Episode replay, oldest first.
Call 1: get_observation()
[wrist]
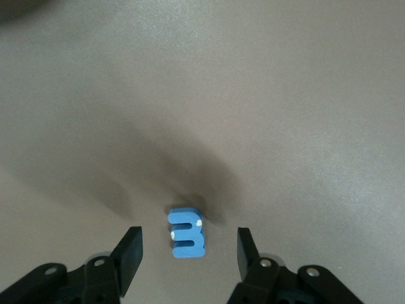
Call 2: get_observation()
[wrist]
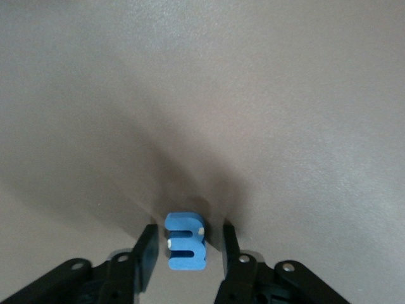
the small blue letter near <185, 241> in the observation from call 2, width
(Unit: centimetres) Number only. 2.3
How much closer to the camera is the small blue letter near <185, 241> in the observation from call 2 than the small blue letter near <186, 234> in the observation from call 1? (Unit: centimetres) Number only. 2.6
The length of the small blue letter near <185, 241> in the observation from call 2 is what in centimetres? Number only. 3.7
